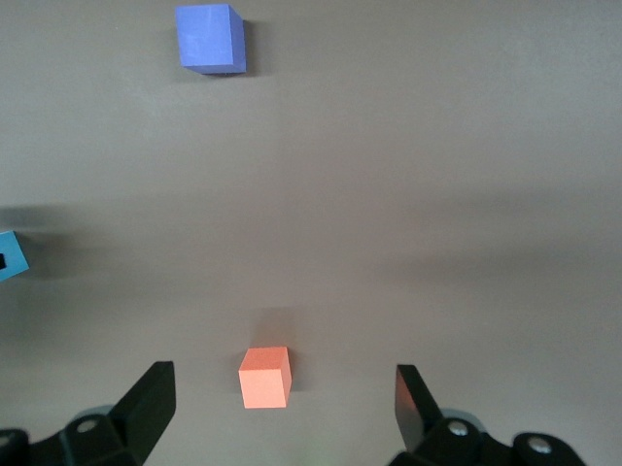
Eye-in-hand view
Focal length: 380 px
(1) how wide would u say the orange block at pixel <264, 371> is
a: 74 millimetres b: 114 millimetres c: 48 millimetres d: 175 millimetres
Solution: a
(2) Work out how far the blue block at pixel <14, 264> is from the camera's viewpoint.
a: 546 millimetres b: 987 millimetres
Solution: a
